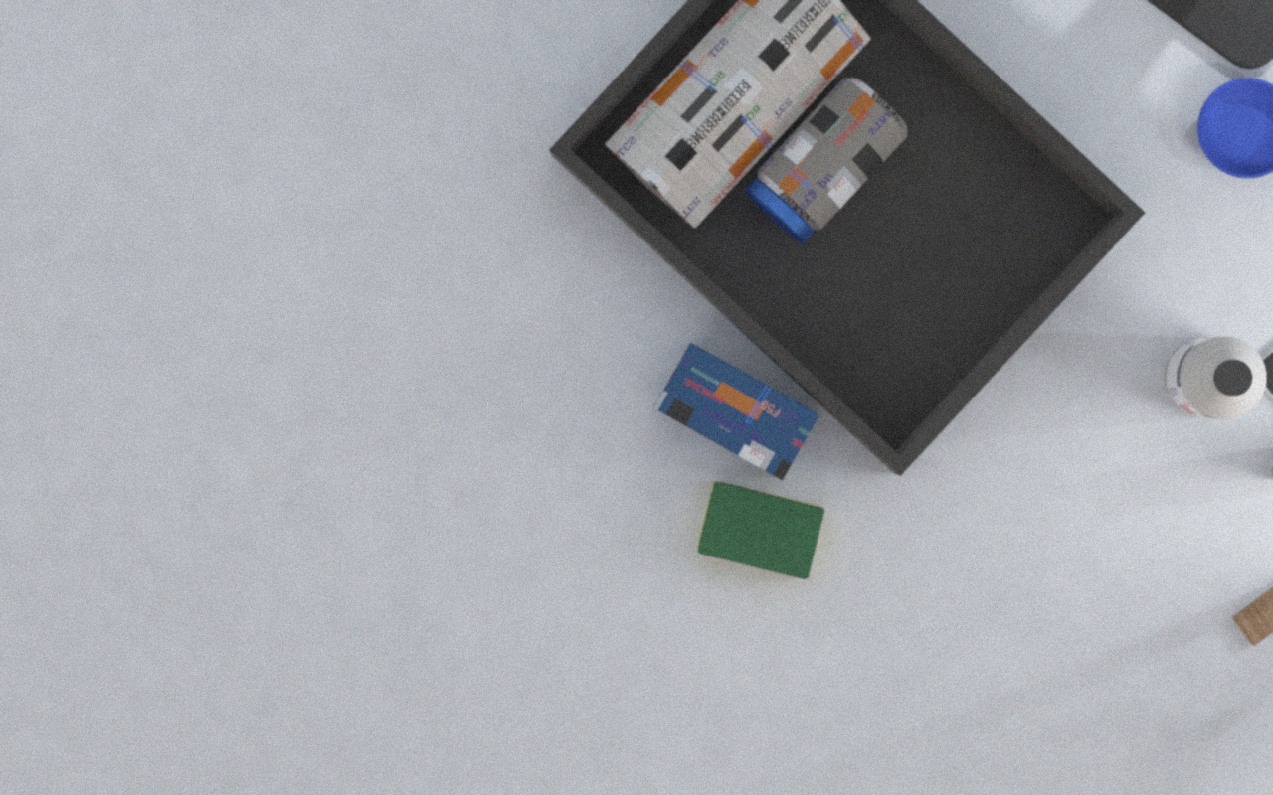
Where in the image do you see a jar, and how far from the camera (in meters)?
[826, 159], 2.817 meters

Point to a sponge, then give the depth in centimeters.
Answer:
(760,530), 286.0 centimeters

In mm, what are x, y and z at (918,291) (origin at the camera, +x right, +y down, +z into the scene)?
(241, -90, 2890)

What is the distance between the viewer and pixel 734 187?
2.890 meters

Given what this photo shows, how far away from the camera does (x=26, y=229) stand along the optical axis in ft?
9.493

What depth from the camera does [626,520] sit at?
113.96 inches

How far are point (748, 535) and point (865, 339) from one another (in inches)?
7.76

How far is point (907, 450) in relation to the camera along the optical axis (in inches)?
110.99

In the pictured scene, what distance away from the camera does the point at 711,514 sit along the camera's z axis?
286.0cm

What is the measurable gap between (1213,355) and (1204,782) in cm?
38.5

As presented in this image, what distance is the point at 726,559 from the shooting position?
286.1cm

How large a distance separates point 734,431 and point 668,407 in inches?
2.29

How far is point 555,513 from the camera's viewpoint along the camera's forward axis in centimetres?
289.5

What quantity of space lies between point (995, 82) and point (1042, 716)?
544 mm

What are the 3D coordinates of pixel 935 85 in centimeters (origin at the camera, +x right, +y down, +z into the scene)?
(25.5, -26.6, 288.9)

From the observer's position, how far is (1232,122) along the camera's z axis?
2888mm
